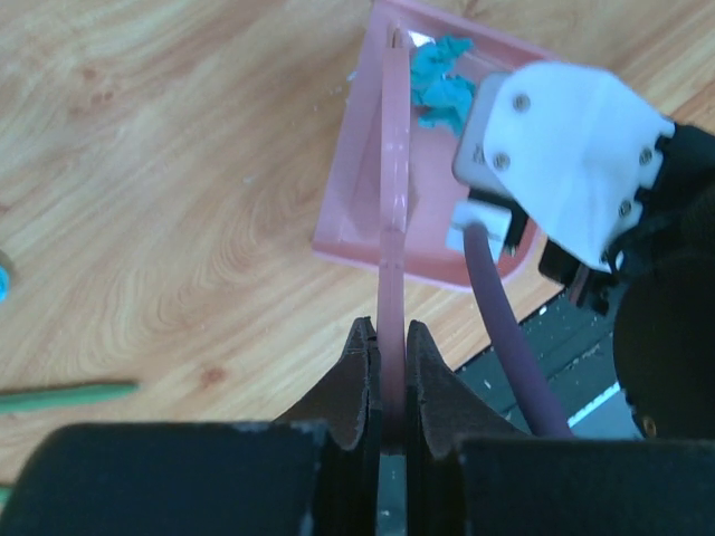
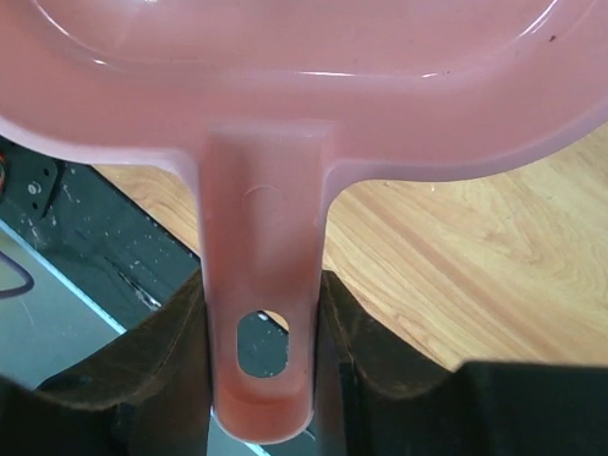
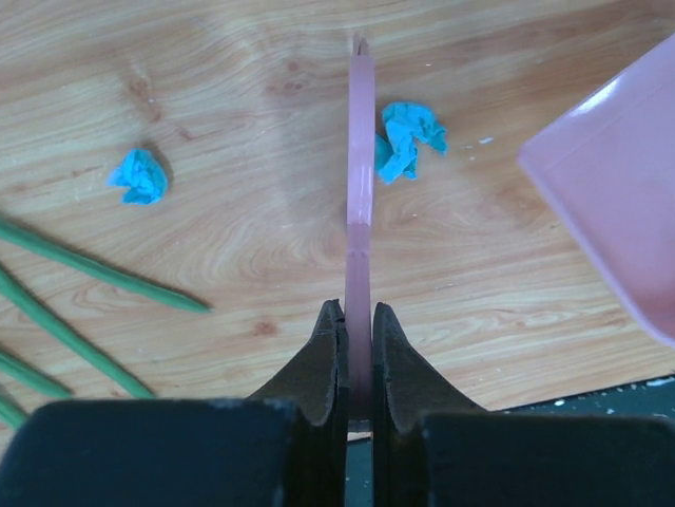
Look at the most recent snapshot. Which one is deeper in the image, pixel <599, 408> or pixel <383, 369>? Pixel <599, 408> sits farther back.
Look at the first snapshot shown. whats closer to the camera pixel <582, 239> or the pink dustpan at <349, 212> Pixel <582, 239>, I think.
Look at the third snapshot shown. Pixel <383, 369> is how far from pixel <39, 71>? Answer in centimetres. It comes to 29.1 cm.
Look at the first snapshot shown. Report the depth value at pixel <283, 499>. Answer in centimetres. Estimated at 3.1 cm.
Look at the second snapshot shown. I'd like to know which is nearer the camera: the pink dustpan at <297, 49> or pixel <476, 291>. The pink dustpan at <297, 49> sits closer.
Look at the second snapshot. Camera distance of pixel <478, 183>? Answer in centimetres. I'd say 31.2 cm.
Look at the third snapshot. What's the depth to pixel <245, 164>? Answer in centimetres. Depth: 29.2 cm.
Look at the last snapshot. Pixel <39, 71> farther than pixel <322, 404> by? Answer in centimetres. It's 20.4 cm deeper.
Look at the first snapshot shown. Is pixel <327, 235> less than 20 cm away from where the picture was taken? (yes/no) No
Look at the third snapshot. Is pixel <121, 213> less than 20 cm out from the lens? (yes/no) No
